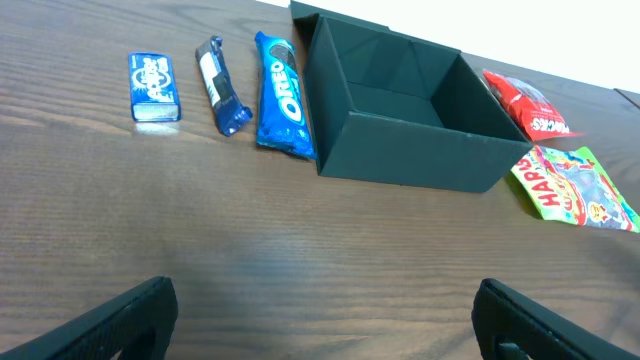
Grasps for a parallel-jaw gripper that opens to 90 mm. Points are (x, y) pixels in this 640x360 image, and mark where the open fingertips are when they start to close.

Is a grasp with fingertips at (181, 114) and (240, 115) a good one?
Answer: No

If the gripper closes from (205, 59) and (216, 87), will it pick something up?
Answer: No

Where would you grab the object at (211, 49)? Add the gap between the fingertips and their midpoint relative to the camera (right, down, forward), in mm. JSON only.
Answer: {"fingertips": [[187, 88], [237, 80]], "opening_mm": 58, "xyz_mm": [-115, -102, 344]}

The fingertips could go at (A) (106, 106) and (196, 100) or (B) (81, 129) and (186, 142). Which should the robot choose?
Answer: A

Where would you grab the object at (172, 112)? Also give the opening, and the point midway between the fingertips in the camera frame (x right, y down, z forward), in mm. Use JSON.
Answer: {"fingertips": [[117, 92], [186, 93]], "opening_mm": 59, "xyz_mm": [-162, -84, 311]}

